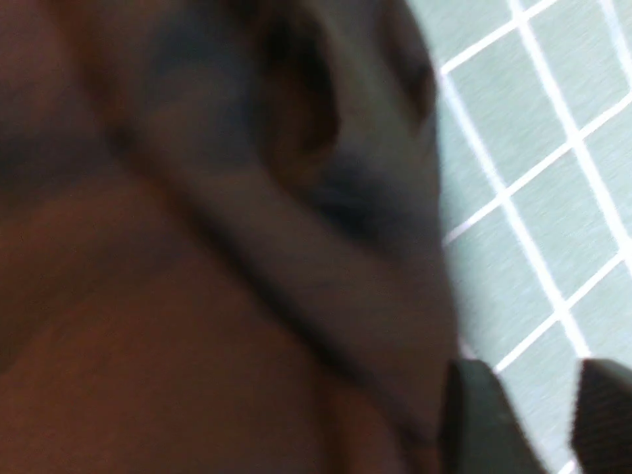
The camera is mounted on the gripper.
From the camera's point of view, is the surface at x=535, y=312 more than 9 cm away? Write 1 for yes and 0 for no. 1
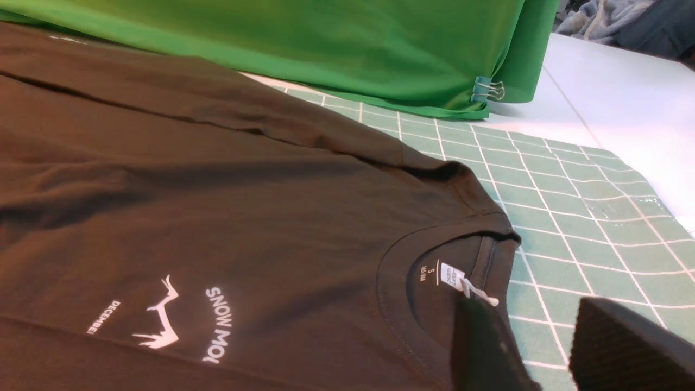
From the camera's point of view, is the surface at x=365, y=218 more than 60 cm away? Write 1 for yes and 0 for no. 0
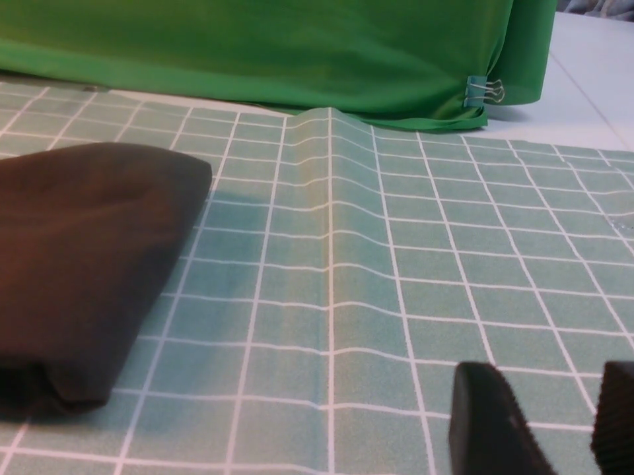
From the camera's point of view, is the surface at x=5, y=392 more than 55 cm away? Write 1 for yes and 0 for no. 0
